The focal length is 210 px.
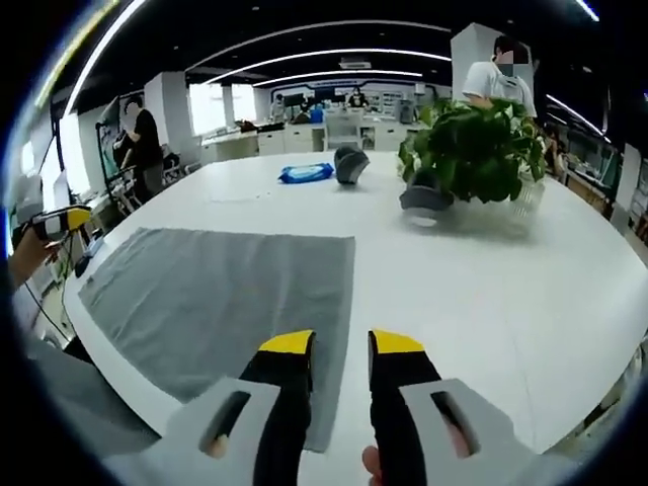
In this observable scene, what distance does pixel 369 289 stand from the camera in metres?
0.287

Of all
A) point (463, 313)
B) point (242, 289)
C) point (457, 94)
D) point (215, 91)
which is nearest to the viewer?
point (463, 313)

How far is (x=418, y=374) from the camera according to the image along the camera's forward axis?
0.065 m

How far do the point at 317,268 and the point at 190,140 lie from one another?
2.966 m

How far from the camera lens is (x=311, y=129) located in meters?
2.517

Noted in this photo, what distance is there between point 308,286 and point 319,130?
2.774 metres

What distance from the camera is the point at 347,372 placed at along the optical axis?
190mm

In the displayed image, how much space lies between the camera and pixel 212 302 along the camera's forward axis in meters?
0.267

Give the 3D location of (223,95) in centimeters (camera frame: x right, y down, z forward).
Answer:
(-333.7, -417.8, 472.6)

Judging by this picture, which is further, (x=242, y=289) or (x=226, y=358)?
(x=242, y=289)

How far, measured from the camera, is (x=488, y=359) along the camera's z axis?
170mm

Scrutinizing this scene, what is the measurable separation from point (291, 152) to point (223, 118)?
4187 mm

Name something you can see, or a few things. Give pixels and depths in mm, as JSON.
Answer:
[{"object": "potted green plant", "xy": [475, 151], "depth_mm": 335}, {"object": "blue wipes pack", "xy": [305, 173], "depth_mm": 669}, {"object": "towel", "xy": [217, 298], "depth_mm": 274}]

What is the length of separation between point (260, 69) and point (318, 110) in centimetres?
387.4

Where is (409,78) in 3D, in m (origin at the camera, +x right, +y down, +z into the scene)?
(2.209, -4.689, 4.832)

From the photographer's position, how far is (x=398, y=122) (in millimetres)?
2716

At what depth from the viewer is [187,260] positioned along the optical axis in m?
0.345

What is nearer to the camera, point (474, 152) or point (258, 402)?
point (258, 402)
